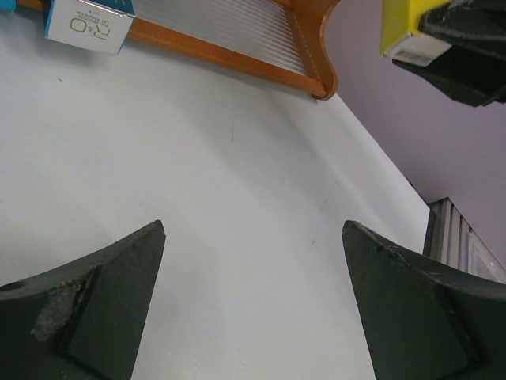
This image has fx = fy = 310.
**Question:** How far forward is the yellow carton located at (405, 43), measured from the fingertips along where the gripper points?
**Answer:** 13.2 centimeters

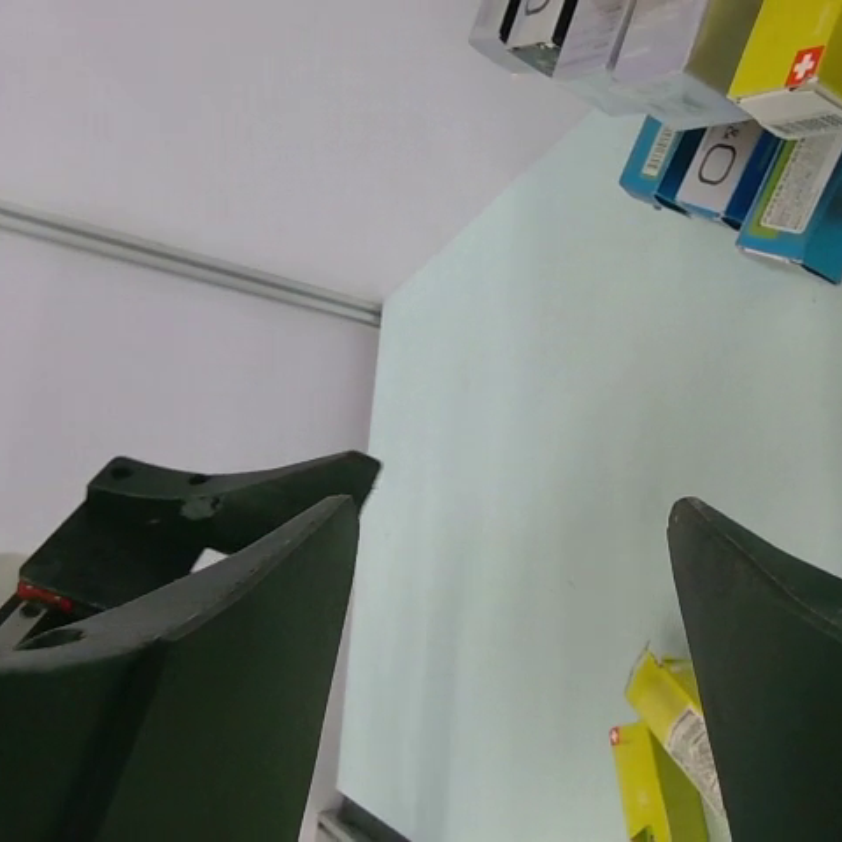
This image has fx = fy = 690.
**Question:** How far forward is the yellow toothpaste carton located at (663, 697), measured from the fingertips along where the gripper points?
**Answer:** 4.8 centimeters

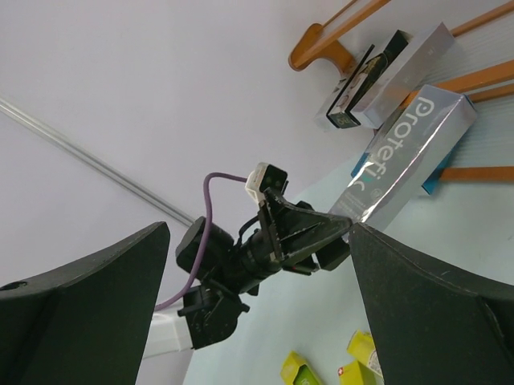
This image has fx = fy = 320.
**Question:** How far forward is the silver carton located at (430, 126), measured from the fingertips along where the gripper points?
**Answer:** 14.2 centimeters

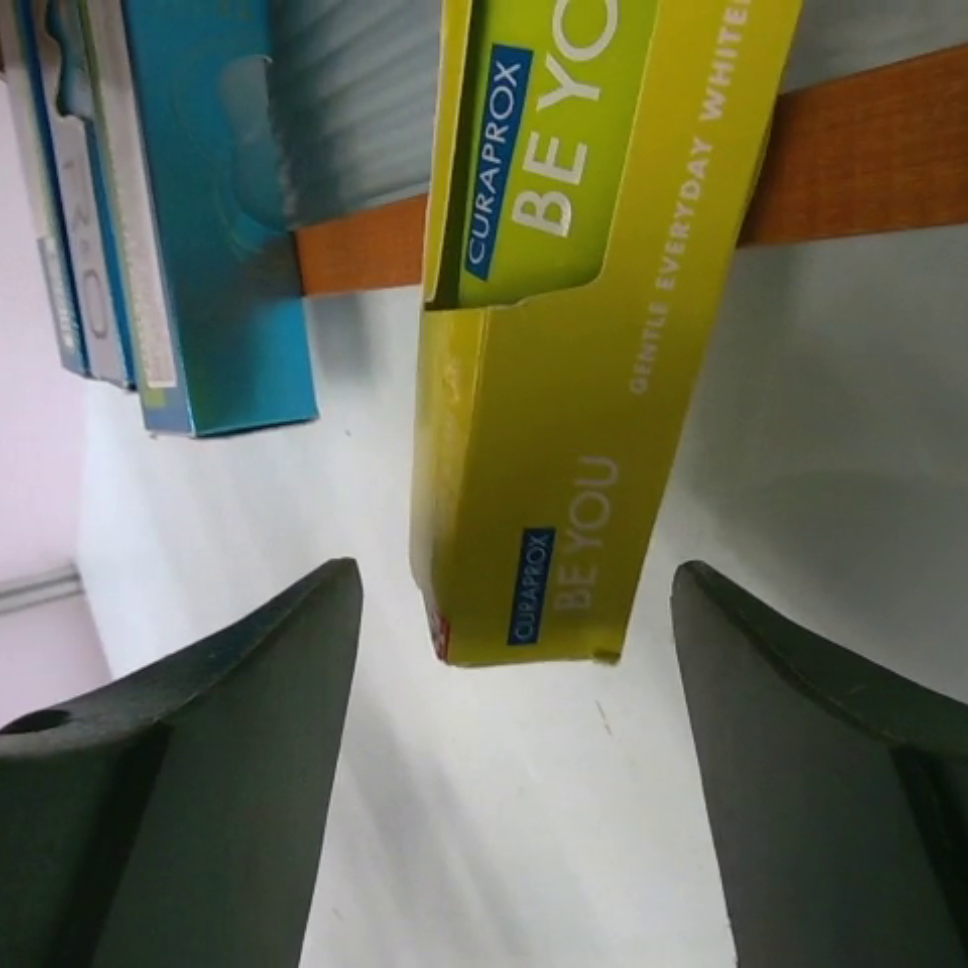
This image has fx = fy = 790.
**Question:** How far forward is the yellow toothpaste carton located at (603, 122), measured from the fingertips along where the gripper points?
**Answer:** 2.1 centimeters

